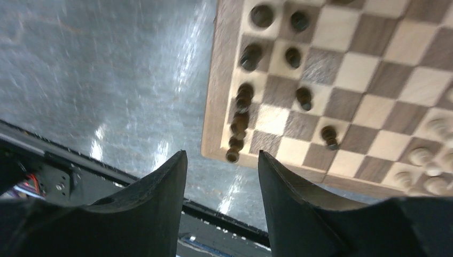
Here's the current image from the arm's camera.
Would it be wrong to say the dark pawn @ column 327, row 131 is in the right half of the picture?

no

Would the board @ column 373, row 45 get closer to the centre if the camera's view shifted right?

yes

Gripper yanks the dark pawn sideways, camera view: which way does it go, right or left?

left

